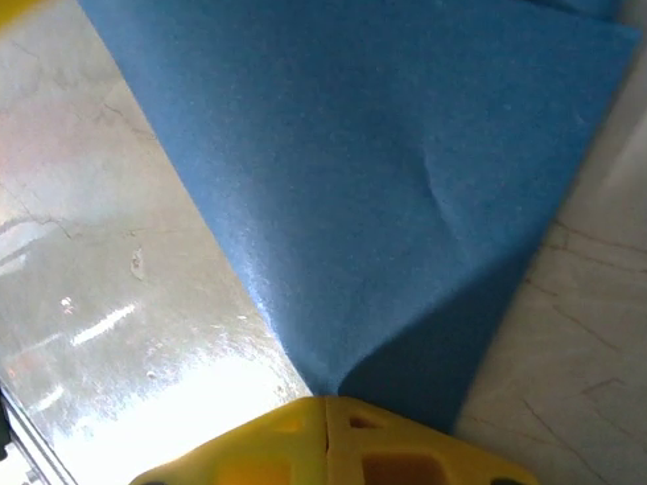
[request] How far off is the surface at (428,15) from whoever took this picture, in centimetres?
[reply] 5.6 cm
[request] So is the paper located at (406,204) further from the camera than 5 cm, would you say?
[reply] Yes
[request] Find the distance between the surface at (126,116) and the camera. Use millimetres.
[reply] 108 mm
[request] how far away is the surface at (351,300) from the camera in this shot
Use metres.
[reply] 0.080 m
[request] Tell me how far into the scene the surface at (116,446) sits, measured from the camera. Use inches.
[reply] 7.4 in
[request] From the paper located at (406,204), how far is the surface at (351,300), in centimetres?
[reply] 2.0 cm
